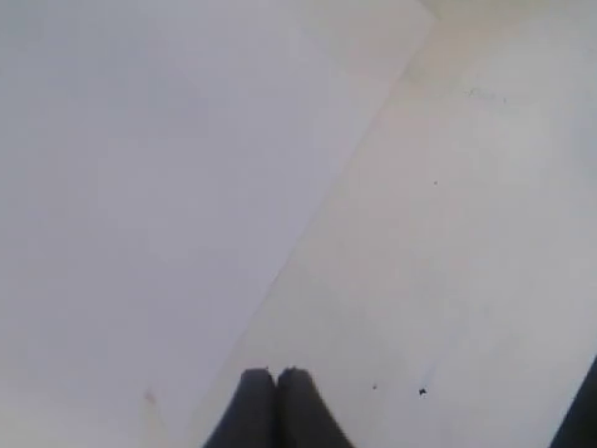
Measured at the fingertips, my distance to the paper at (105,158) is 11 cm.
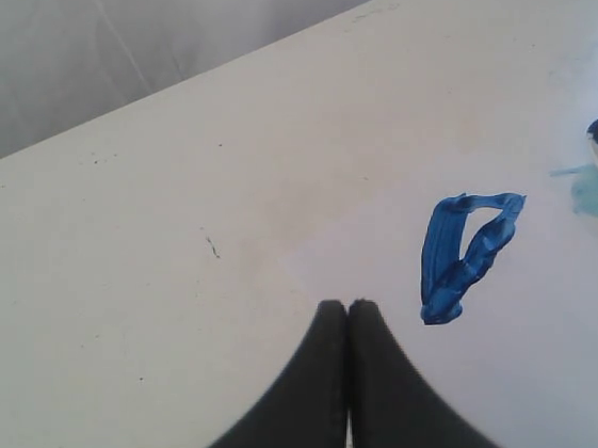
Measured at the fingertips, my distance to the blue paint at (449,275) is 28 cm.
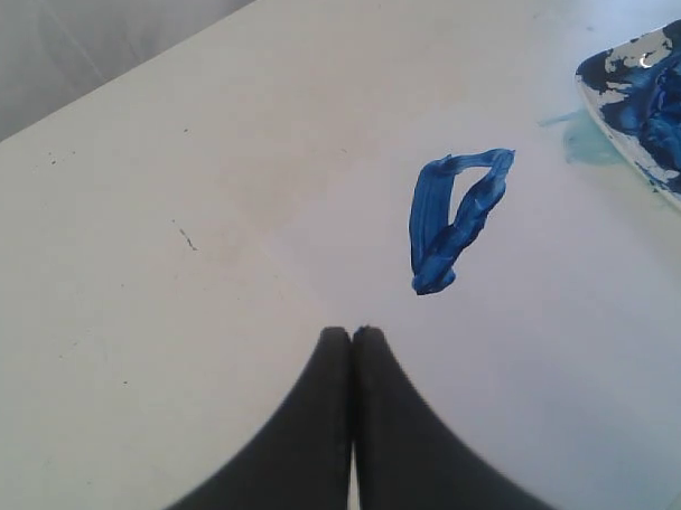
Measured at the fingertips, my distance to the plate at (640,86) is 38 cm.
